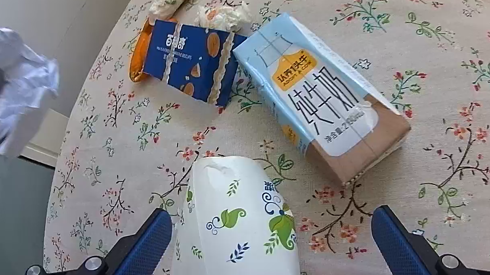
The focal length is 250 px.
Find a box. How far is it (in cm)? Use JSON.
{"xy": [344, 127], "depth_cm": 12.4}
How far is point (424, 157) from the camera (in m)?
0.136
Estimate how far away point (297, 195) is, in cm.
15.4
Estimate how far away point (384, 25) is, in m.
0.171
